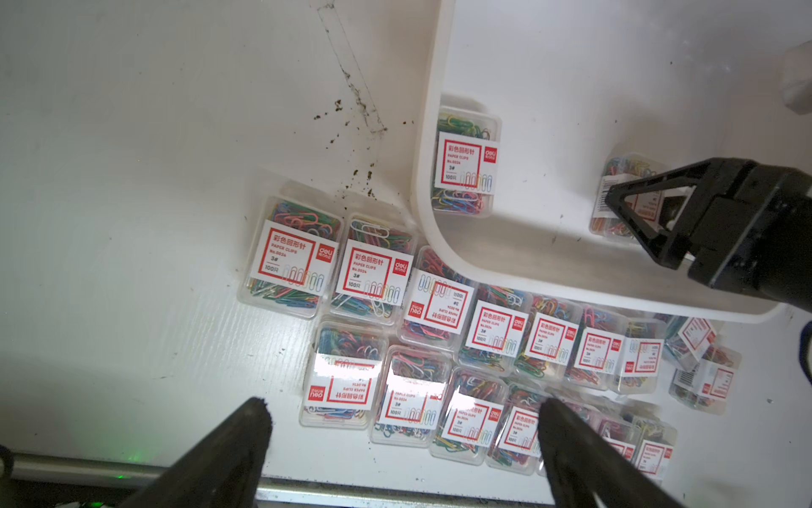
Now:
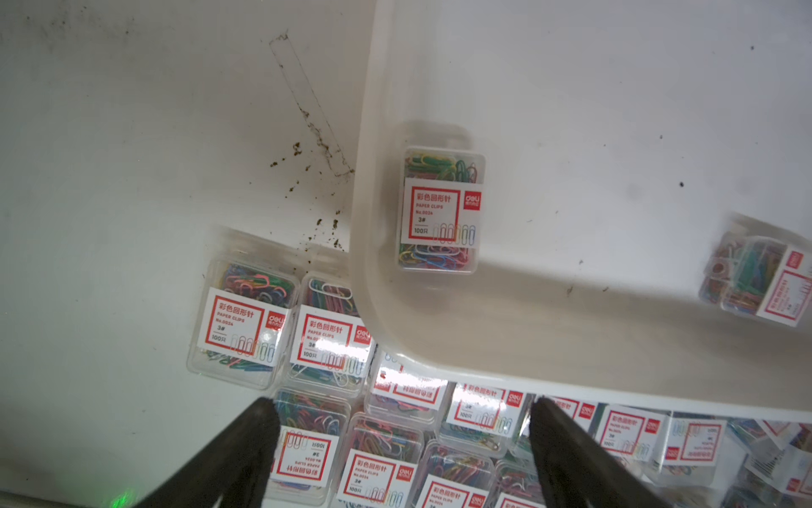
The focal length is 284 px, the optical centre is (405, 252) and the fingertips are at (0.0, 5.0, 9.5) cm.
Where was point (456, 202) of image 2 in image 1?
[478, 155]
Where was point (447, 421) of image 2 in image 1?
[466, 345]
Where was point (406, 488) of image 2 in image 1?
[438, 407]
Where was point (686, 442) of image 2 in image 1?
[638, 357]
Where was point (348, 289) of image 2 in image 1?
[384, 230]
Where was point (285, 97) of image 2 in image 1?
[329, 58]
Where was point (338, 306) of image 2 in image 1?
[377, 243]
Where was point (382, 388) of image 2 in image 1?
[415, 315]
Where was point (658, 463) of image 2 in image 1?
[619, 376]
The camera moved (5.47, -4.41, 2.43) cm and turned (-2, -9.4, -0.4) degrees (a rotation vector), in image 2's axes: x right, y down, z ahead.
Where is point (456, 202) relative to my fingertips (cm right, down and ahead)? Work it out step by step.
Same point in image 1: (478, 155)
Lens distortion: small
With the camera's turn undone = (478, 155) rotated by (2, 9.4, 0.4) degrees = (532, 138)
Shift in x = 532 - 456 = 76 px
Pixels from centre = 532 - 405 = 127 px
Depth = (focal length · move right - pixels from centre · move ahead) / shift = (284 · 5.47 - 127 · 2.43) / 76 = (1553.48 - 308.61) / 76 = 1244.87 / 76 = 16.4 cm
Right of the camera ≈ 3.0 cm
Down from the camera ≈ -2.7 cm
Offset = (right, down, depth) - fingertips = (3.0, -2.7, 16.4) - (0.0, 5.0, 9.5) = (3.0, -7.7, 6.9) cm
Between the fingers? no
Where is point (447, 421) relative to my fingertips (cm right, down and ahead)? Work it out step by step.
Same point in image 1: (466, 345)
Lens distortion: small
With the camera's turn undone = (466, 345) rotated by (2, 9.4, 0.4) degrees = (515, 339)
Shift in y = 339 - 421 = -82 px
Pixels from centre = 339 - 252 = 87 px
Depth = (focal length · move down - pixels from centre · move ahead) / shift = (284 · (-4.41) - 87 · 2.43) / (-82) = (-1252.44 - 211.41) / (-82) = -1463.85 / (-82) = 17.9 cm
Right of the camera ≈ 2.6 cm
Down from the camera ≈ 10.0 cm
Offset = (right, down, depth) - fingertips = (2.6, 10.0, 17.9) - (0.0, 5.0, 9.5) = (2.6, 5.0, 8.4) cm
Between the fingers? no
